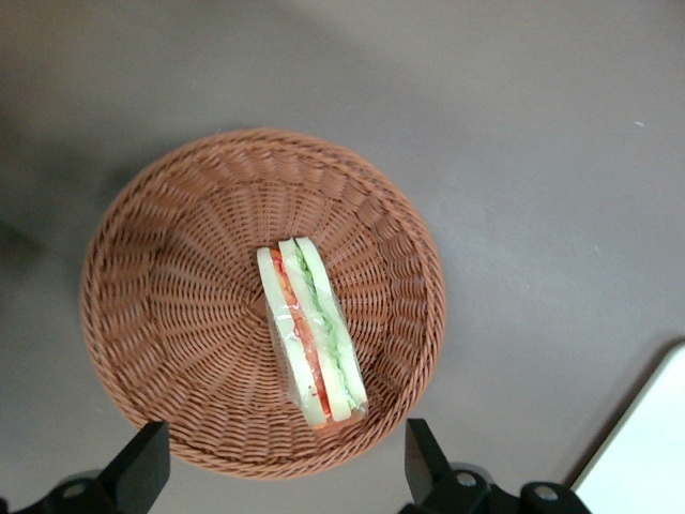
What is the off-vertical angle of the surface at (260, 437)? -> 37 degrees.
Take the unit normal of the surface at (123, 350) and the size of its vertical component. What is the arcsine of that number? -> 29 degrees.
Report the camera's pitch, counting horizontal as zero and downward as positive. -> 81 degrees.
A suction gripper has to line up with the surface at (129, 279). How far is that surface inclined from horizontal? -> 61 degrees.
